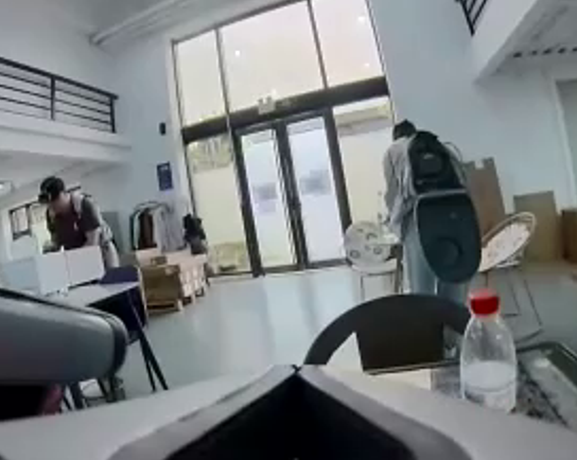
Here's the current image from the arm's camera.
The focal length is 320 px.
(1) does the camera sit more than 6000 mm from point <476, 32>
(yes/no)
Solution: No
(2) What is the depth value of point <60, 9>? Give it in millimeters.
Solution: About 3691 mm
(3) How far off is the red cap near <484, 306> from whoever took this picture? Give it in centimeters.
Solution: About 30.1 cm
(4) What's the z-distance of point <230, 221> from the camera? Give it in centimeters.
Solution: About 490.8 cm
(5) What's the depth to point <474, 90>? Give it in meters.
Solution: About 3.595 m
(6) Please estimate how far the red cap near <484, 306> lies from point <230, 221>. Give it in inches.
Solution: About 186.7 in
